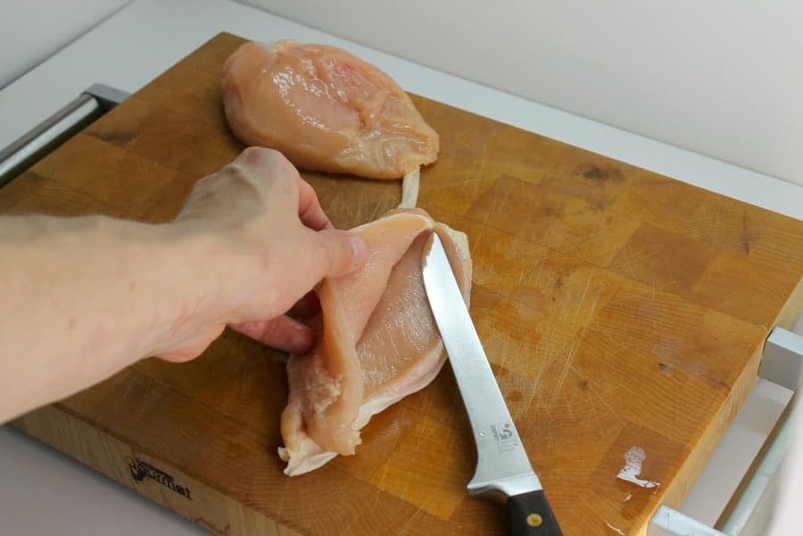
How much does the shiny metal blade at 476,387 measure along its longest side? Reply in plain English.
The longest visible dimension of the shiny metal blade at 476,387 is 14.7 cm.
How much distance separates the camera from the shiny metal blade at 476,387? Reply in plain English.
Seen from the camera, the shiny metal blade at 476,387 lies at a depth of 84.2 cm.
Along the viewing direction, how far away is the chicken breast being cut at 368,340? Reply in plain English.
The chicken breast being cut at 368,340 is at a depth of 86.7 cm.
